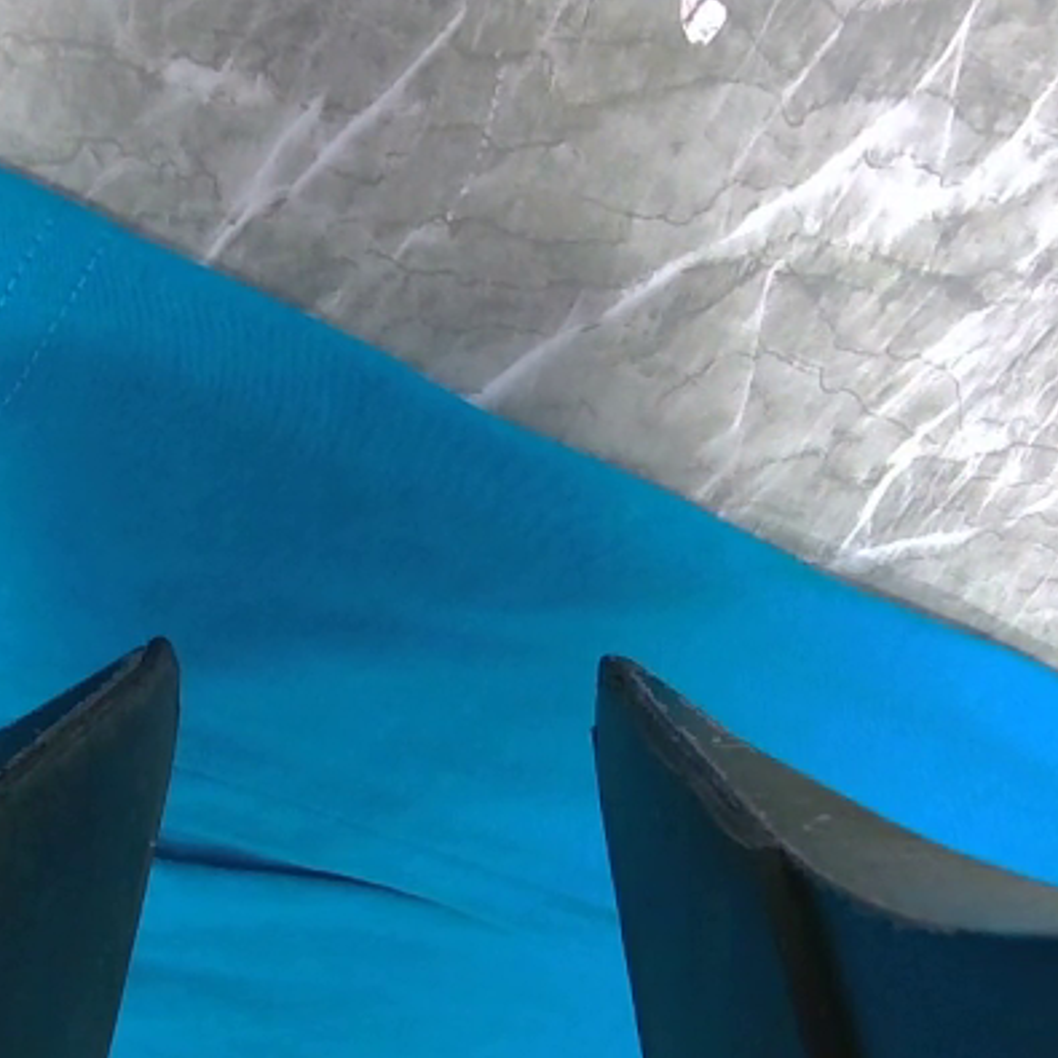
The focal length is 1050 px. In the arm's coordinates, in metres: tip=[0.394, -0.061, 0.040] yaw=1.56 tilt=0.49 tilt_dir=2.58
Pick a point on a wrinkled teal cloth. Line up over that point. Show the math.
Wrinkled teal cloth: at (38, 448)
Where the gripper would land: (347, 588)
Error right in the image ≈ -0.044 m
Error up in the image ≈ 0.030 m
Image right, in the arm's axes = (cos(yaw), sin(yaw)) = (cos(1.56), sin(1.56)) = (0.011, 1.000)
Image up, in the arm's axes = (-sin(yaw), cos(yaw)) = (-1.000, 0.011)
Move = error right · image right + error up · image up = -0.044 · (0.011, 1.000) + 0.030 · (-1.000, 0.011) = (-0.030, -0.044) m
New position = tip + move = (0.394, -0.061) + (-0.030, -0.044) = (0.364, -0.105) m
Length of the move = √((-0.030)² + (-0.044)²) = 0.053 m
Lined up before the move (within 0.02 m)? 0.053 ≥ 0.02, so no
